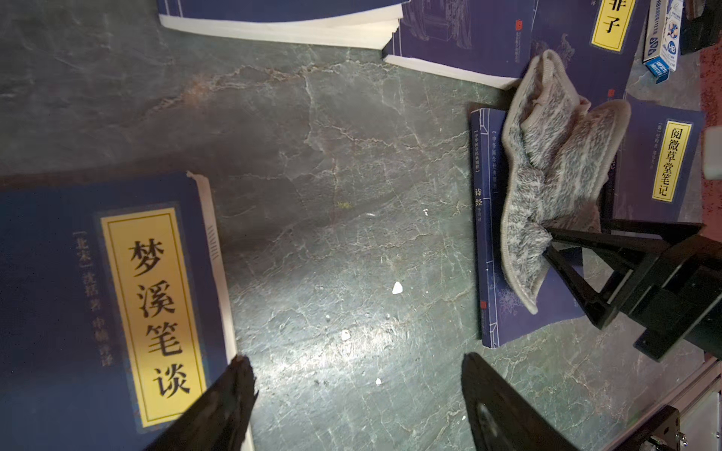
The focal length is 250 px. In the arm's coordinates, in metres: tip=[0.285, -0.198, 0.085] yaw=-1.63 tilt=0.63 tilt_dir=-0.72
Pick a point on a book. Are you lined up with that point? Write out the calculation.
Book: at (119, 340)
Going straight down, the gripper lands at: (311, 309)
Error right in the image ≈ -0.090 m
Error up in the image ≈ 0.002 m
Image right, in the arm's axes = (cos(yaw), sin(yaw)) = (cos(-1.63), sin(-1.63)) = (-0.059, -0.998)
Image up, in the arm's axes = (-sin(yaw), cos(yaw)) = (0.998, -0.059)
Move = error right * image right + error up * image up = -0.090 * (-0.059, -0.998) + 0.002 * (0.998, -0.059) = (0.007, 0.090) m
Target = tip + move = (0.285, -0.198) + (0.007, 0.090) = (0.292, -0.108) m
Distance to move = sqrt(0.007^2 + 0.090^2) = 0.090 m
Lined up (within 0.02 m)? 0.090 >= 0.02, so no
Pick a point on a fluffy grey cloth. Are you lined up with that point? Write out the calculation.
Fluffy grey cloth: at (560, 139)
Going straight down, the gripper lands at: (311, 309)
Error right in the image ≈ 0.208 m
Error up in the image ≈ 0.120 m
Image right, in the arm's axes = (cos(yaw), sin(yaw)) = (cos(-1.63), sin(-1.63)) = (-0.059, -0.998)
Image up, in the arm's axes = (-sin(yaw), cos(yaw)) = (0.998, -0.059)
Move = error right * image right + error up * image up = 0.208 * (-0.059, -0.998) + 0.120 * (0.998, -0.059) = (0.107, -0.215) m
Target = tip + move = (0.285, -0.198) + (0.107, -0.215) = (0.392, -0.413) m
Distance to move = sqrt(0.107^2 + (-0.215)^2) = 0.240 m
Lined up (within 0.02 m)? 0.240 >= 0.02, so no
